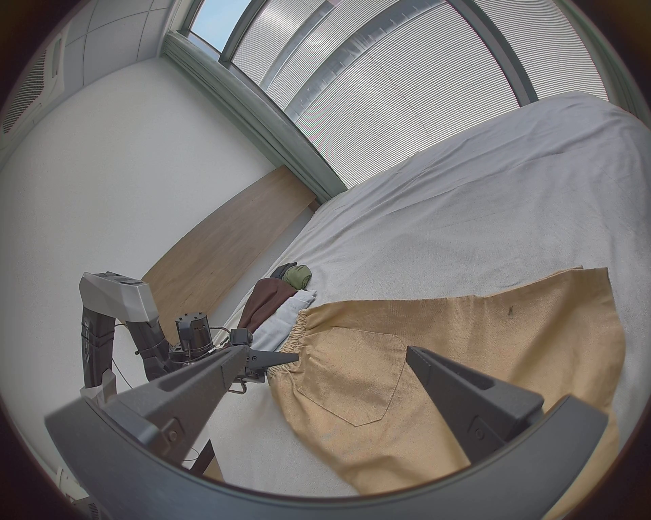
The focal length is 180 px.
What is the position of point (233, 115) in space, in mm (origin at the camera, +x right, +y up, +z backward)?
(-749, 1184, -1083)

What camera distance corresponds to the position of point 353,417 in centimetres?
15.5

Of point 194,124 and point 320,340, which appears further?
point 194,124

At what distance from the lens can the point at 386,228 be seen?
0.454 meters

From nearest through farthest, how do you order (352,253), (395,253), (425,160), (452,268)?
(452,268)
(395,253)
(352,253)
(425,160)

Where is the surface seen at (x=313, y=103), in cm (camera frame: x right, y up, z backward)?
(-7.8, 109.6, -97.6)

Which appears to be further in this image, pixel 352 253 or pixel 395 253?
pixel 352 253

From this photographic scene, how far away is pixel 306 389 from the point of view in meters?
0.219

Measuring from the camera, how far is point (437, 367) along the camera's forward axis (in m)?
0.063

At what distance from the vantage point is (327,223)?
2.884ft

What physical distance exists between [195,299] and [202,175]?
79.5 cm

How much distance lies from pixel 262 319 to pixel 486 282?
0.504 meters

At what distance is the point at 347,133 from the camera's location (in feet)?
3.446

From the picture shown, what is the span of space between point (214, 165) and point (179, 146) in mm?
298

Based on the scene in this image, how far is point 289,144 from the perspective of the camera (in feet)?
3.697

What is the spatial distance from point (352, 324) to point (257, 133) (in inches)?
59.58

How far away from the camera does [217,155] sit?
1.028 m

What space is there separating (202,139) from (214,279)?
1027 millimetres

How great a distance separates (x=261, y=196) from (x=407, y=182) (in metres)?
0.937

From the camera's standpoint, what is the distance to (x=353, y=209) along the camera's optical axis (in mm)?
771

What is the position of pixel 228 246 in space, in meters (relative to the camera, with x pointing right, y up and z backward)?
(-0.556, 0.081, -0.933)

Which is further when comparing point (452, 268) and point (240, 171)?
point (240, 171)

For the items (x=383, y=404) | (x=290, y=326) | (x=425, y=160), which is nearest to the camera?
(x=383, y=404)
